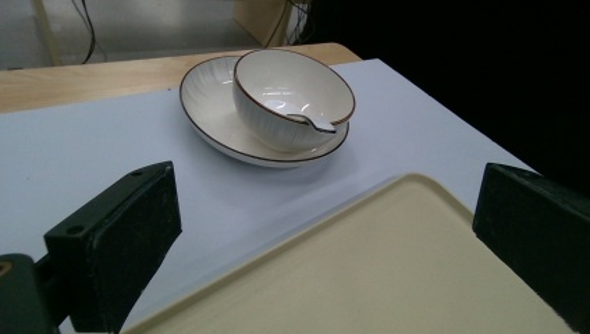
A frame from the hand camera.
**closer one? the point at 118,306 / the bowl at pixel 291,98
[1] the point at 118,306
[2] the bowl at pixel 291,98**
1

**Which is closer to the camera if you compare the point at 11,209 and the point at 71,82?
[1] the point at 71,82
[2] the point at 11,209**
2

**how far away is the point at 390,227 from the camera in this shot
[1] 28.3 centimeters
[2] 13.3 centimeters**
1

